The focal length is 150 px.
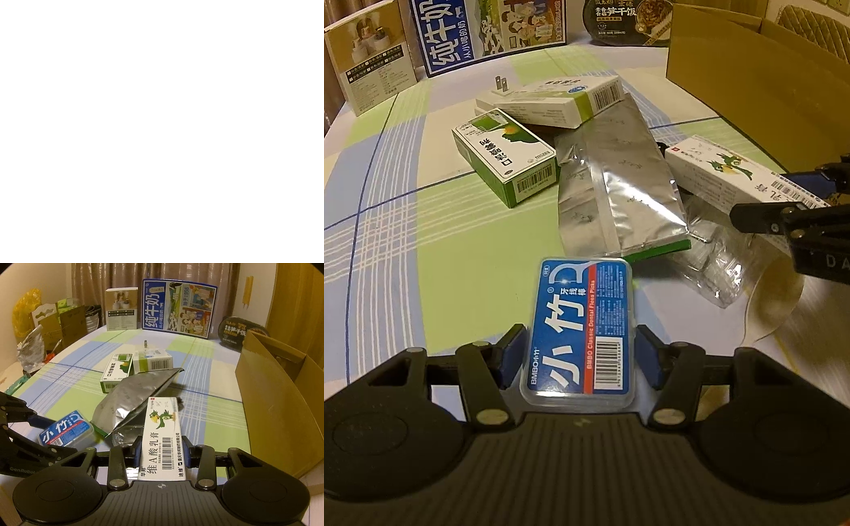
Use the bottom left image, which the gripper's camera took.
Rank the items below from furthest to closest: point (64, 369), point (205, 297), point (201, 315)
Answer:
1. point (201, 315)
2. point (205, 297)
3. point (64, 369)

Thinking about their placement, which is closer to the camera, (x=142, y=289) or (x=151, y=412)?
(x=151, y=412)

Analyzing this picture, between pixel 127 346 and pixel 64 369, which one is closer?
pixel 64 369

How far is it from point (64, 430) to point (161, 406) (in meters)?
0.139

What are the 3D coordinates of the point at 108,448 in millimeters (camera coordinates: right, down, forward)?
(-77, 65, 201)

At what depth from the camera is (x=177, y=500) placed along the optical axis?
0.048m

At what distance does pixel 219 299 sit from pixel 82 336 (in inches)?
50.78

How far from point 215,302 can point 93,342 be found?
1.522 ft

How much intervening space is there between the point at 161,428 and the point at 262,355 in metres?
0.213

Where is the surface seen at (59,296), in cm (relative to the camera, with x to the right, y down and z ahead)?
(-122.0, -128.0, 115.4)

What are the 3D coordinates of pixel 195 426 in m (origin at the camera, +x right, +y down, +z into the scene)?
(0.057, 0.038, 0.244)

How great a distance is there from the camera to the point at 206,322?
500mm

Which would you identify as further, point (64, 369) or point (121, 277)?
point (121, 277)

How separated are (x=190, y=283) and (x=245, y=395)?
43.6 centimetres

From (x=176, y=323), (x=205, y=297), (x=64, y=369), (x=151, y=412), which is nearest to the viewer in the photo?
(x=151, y=412)

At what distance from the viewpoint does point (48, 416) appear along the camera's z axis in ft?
0.764

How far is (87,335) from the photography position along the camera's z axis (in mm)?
528

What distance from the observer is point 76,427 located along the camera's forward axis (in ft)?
0.606

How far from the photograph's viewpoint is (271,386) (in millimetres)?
174

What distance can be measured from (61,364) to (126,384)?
28.8 cm

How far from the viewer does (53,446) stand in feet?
0.451

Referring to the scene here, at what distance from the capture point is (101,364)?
14.55 inches

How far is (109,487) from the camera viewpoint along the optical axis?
0.054 m
